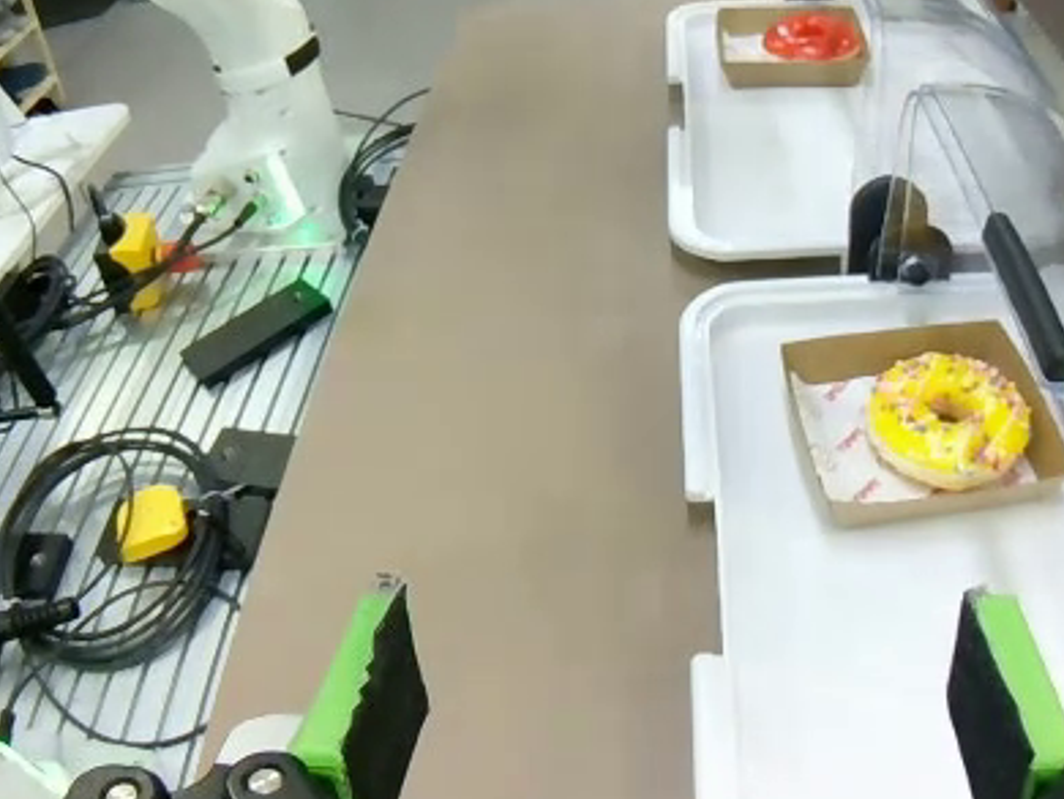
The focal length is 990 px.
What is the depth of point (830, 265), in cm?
69.7
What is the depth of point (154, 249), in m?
0.961
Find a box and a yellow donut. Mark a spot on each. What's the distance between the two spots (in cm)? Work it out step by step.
Box: pixel (838, 358), depth ~ 59.7 cm
Yellow donut: pixel (948, 424), depth ~ 53.8 cm
Difference in the image plane ~ 6.3 cm
Depth difference = 59.7 - 53.8 = 5.9 cm
Straight-line distance = sqrt(difference in the image plane**2 + depth difference**2) = sqrt(6.3**2 + 5.9**2) = 8.6 cm
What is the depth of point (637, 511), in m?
0.552
